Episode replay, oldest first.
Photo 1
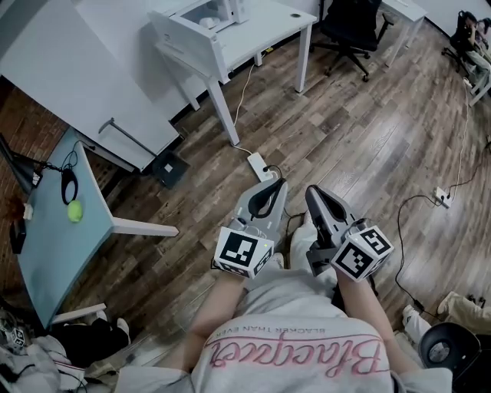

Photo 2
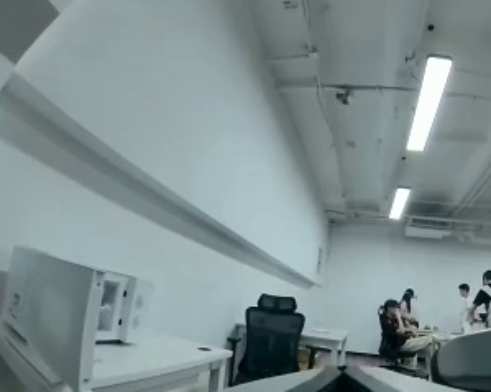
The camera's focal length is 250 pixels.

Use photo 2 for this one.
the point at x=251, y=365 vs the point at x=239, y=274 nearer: The point at x=251, y=365
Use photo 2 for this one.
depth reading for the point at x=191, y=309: 5.6 ft
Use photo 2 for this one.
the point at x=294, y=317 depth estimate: 6.5 ft
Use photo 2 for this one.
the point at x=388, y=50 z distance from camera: 6.3 ft
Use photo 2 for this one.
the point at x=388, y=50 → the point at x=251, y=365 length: 9.8 ft
